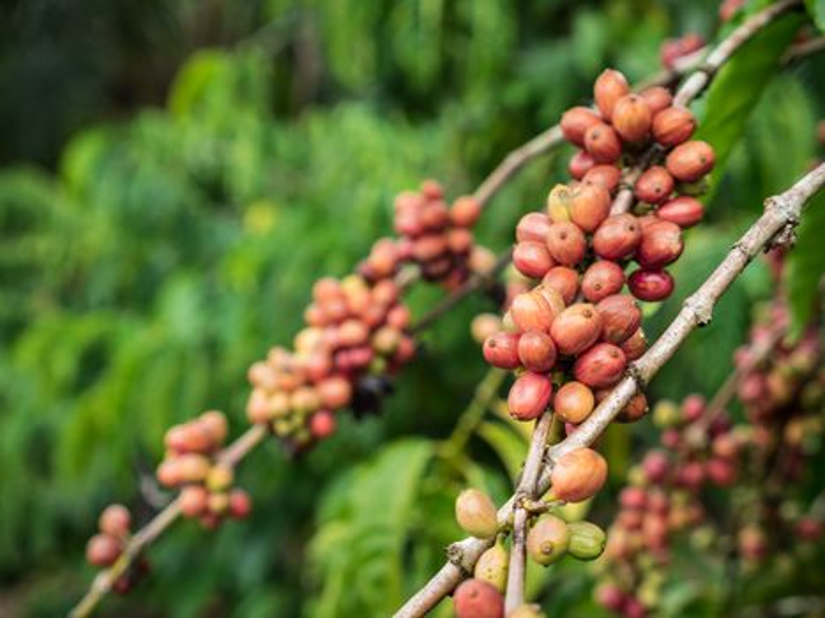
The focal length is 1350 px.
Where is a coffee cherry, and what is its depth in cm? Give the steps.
Pixel: (578, 475)
Endpoints: (553, 493), (603, 458)
Size in pixels = √((603 − 553)² + (493 − 458)²) = 61 px
Physical size ≈ 1.4 cm
Distance = focal length × physical size / size in pixels = 1350 × 1.4 / 61 = 31.0 cm
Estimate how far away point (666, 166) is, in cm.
37.9
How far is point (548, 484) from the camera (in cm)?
31.7
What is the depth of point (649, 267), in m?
0.363
